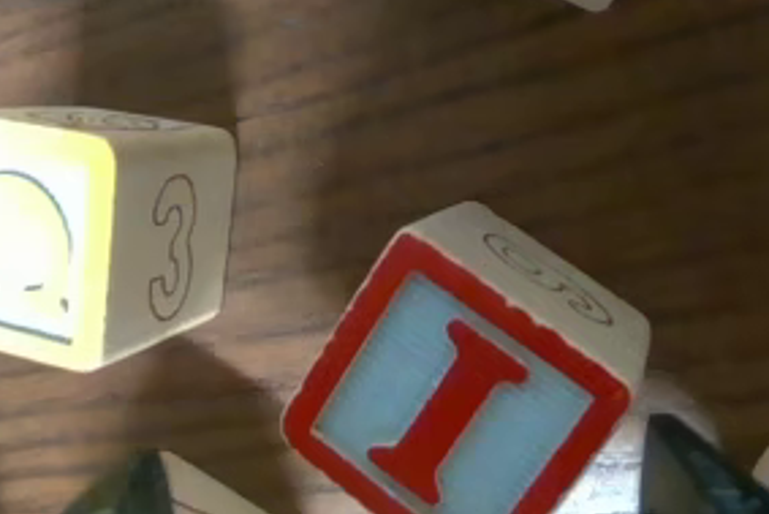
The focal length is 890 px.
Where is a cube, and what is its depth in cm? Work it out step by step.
Position in the image: (457, 406)
Opposite edges: (348, 309), (581, 469)
Apparent span = sqrt((581 - 348)**2 + (469 - 309)**2) = 283 px
True span ~ 2.9 cm
Distance from the camera = focal length * true span / apparent span = 890 * 2.9 / 283 = 9.1 cm
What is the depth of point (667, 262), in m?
0.11
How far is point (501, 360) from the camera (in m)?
0.09
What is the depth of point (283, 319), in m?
0.13
